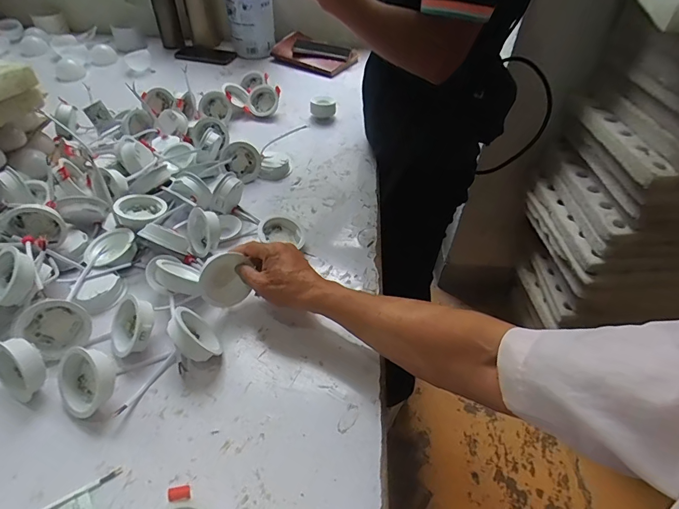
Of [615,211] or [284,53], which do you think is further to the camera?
[284,53]

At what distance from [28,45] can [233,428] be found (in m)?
1.285

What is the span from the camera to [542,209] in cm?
104.5

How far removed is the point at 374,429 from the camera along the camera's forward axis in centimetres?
43.6

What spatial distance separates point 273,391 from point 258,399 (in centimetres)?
1.9

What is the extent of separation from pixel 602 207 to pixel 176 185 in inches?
34.69

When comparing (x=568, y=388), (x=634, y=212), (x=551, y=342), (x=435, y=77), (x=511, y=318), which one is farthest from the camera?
(x=511, y=318)

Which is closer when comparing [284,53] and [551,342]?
[551,342]

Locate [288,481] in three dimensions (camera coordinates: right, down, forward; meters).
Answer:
(-0.051, 0.225, 0.401)

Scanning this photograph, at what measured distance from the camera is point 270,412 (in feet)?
1.471

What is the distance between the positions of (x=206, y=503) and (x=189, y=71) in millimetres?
1002

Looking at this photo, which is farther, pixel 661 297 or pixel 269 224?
pixel 661 297

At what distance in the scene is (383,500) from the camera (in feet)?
1.278

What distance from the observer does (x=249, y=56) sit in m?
1.143

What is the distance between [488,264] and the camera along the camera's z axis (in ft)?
4.486

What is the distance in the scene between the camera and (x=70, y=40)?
3.670ft

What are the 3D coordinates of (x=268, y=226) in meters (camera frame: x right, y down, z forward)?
(-0.110, -0.044, 0.627)

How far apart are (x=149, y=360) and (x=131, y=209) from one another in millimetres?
267

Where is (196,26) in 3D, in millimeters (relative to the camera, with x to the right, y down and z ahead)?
(-418, -664, 1178)

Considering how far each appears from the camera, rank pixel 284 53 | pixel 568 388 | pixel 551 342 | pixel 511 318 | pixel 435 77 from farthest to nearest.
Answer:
1. pixel 511 318
2. pixel 284 53
3. pixel 435 77
4. pixel 551 342
5. pixel 568 388

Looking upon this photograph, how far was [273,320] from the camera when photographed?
529mm

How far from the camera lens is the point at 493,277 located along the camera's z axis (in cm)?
138.3

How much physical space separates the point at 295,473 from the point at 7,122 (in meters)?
0.739
